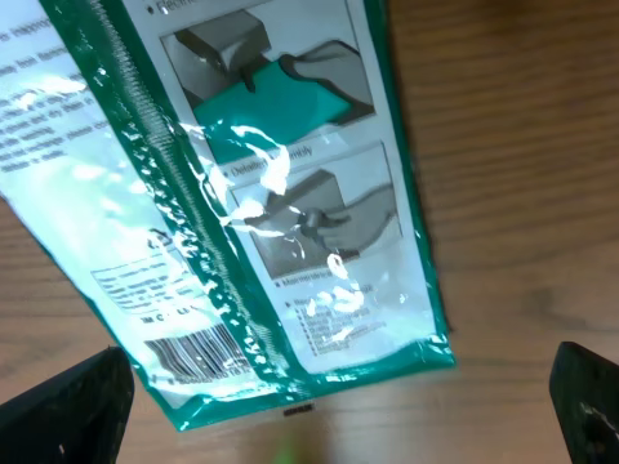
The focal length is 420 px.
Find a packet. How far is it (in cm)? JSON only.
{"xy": [204, 179], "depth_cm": 14.2}
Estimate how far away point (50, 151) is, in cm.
13.4
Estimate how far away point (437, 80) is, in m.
0.137
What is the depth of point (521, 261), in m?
0.178
